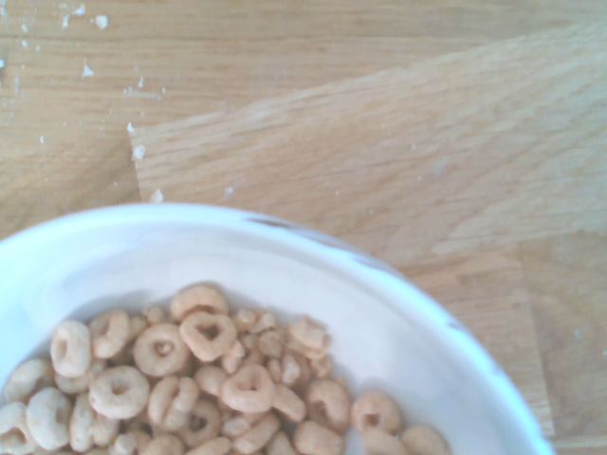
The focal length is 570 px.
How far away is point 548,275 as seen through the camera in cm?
14.4

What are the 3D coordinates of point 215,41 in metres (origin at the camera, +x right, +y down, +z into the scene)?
(-0.025, -0.050, 0.159)

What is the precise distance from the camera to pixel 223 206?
158 millimetres

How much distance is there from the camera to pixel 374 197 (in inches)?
5.96

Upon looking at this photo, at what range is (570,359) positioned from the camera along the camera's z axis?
0.143 meters

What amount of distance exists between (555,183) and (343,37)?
2.58 inches

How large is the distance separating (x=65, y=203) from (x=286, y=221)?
0.215ft

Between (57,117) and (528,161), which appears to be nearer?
(528,161)

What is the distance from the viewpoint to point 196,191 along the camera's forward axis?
160 millimetres

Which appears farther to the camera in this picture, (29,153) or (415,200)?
(29,153)

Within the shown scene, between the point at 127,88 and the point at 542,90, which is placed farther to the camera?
the point at 127,88

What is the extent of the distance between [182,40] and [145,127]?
0.087 ft

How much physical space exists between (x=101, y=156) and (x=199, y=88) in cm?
3.5

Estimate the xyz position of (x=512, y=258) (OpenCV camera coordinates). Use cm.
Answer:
(5.2, 0.9, 14.5)

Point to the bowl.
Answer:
(398, 322)

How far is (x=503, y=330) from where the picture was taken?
0.478 ft

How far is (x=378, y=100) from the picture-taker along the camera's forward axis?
0.151 m

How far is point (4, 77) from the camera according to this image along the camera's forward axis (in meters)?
0.171
